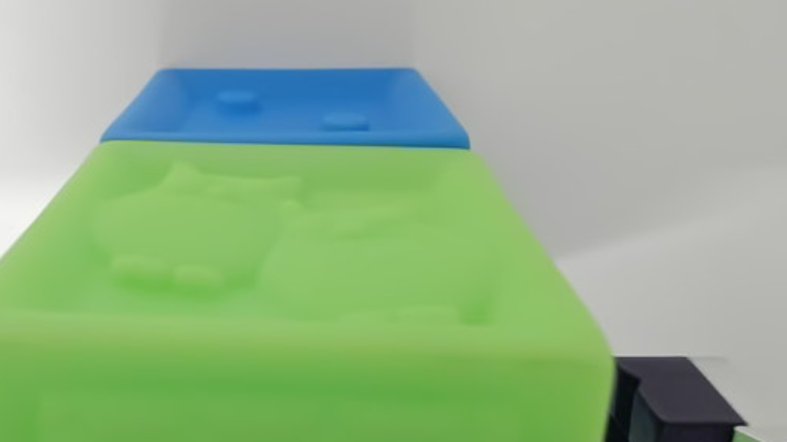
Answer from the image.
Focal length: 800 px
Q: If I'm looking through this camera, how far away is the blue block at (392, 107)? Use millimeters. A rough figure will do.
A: About 131mm
